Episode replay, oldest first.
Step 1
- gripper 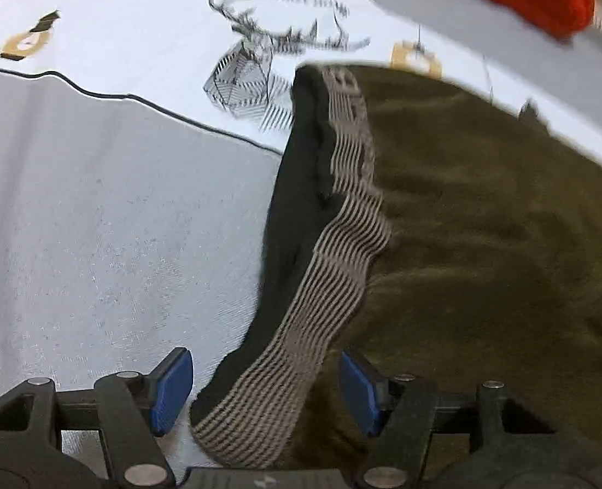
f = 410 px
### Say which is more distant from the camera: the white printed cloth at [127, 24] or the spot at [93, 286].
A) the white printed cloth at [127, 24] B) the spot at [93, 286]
A) the white printed cloth at [127, 24]

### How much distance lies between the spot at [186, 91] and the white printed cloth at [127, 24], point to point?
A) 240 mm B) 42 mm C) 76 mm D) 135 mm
D) 135 mm

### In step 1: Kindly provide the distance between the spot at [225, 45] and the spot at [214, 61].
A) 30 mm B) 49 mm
A) 30 mm

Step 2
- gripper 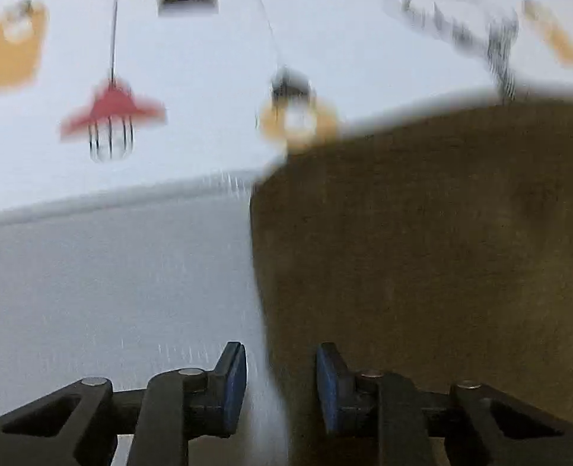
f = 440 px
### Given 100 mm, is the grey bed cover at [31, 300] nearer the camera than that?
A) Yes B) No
B) No

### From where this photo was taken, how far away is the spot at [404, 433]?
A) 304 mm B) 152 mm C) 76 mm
C) 76 mm

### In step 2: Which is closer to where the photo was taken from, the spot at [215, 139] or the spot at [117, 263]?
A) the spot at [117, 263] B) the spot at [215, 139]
A) the spot at [117, 263]

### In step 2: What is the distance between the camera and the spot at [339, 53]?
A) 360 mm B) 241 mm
A) 360 mm

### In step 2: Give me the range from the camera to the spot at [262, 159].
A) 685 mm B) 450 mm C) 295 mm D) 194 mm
C) 295 mm

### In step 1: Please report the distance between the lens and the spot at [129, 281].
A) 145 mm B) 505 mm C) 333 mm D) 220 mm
D) 220 mm

